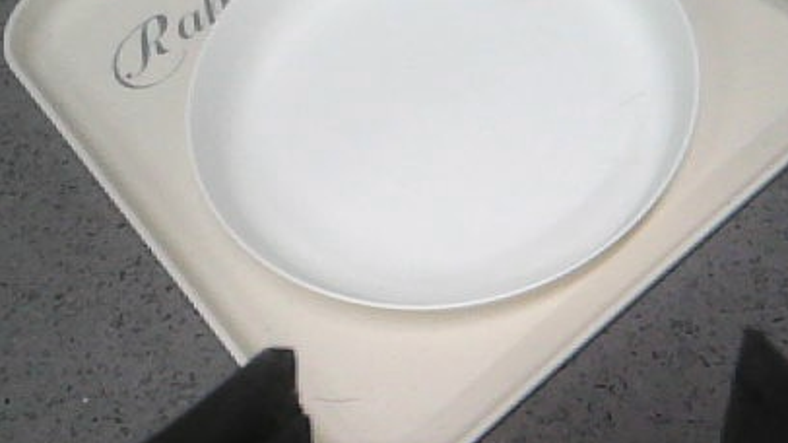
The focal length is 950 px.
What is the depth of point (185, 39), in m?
0.39
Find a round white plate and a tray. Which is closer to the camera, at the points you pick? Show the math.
Round white plate: pixel (445, 98), depth: about 35.8 cm
Tray: pixel (402, 387), depth: about 30.3 cm
Compare the depths: 30.3 < 35.8
Closer to the camera: tray
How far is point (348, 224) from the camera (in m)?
0.33
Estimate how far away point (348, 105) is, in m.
0.36
